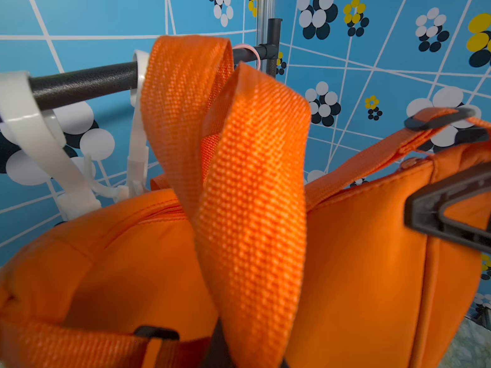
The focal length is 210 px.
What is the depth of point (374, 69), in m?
0.508
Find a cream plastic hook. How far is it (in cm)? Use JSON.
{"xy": [34, 132], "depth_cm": 10.7}
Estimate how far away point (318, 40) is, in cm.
55.3
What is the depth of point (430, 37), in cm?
42.8
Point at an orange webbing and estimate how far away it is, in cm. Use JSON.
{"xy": [267, 155], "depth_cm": 5.5}
